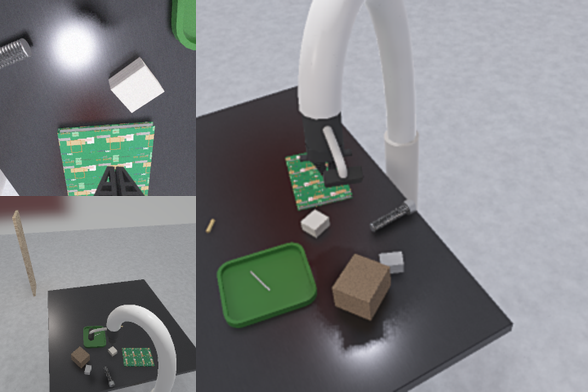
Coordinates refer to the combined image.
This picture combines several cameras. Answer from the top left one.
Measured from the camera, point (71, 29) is 0.231 m away.
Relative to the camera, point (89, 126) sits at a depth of 0.299 m.
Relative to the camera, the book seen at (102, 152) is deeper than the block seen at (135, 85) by 0.070 m.
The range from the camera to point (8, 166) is 0.328 m.
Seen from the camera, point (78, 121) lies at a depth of 0.294 m.
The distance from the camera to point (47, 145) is 0.312 m.
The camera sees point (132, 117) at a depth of 0.296 m.
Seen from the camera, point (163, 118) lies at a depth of 0.300 m.
